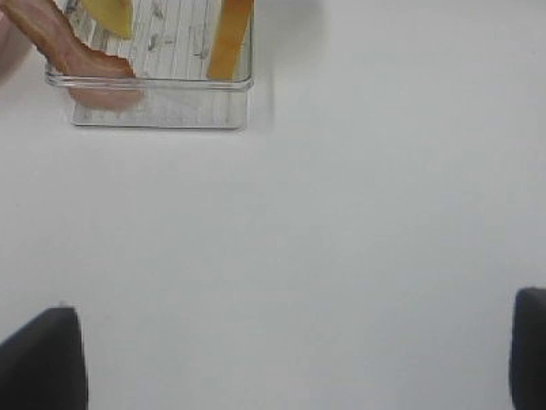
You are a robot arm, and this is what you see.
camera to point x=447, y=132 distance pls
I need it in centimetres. That's 47.6cm.
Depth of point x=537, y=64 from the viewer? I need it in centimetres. 52.4cm from the camera.
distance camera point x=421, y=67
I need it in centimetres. 51.6cm from the camera.
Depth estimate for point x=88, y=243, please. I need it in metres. Looks like 0.408m.
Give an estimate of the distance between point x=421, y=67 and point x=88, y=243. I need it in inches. It's about 11.0in.
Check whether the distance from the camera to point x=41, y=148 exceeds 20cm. Yes
